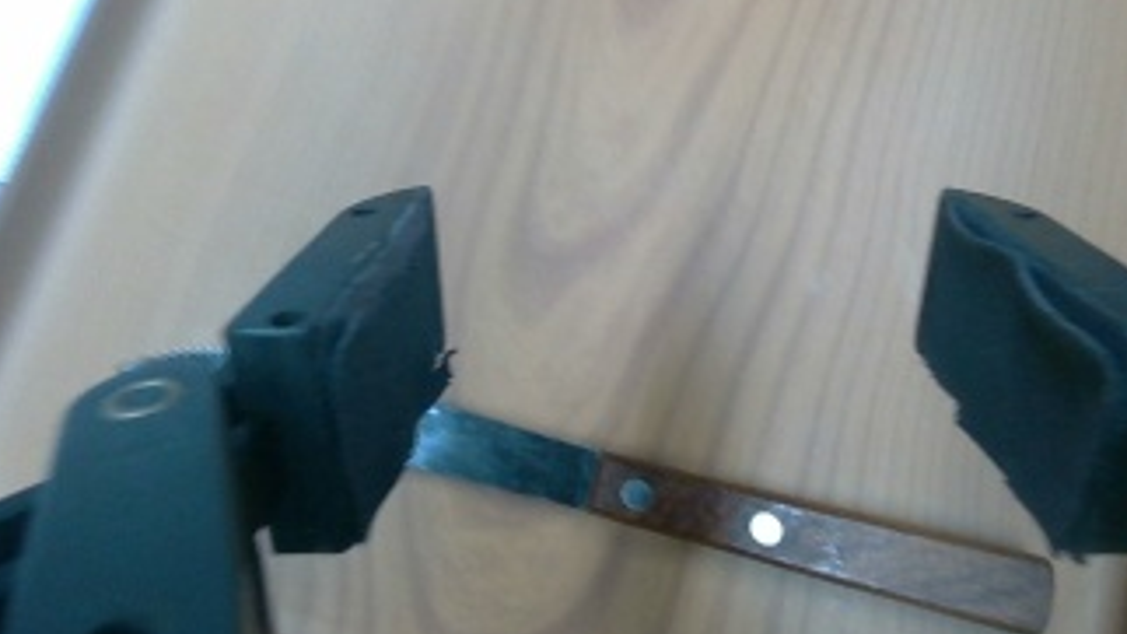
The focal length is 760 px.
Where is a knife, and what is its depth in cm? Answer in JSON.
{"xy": [988, 586], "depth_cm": 16.5}
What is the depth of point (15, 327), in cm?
17.1
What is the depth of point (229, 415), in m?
0.071
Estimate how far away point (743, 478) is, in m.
0.170
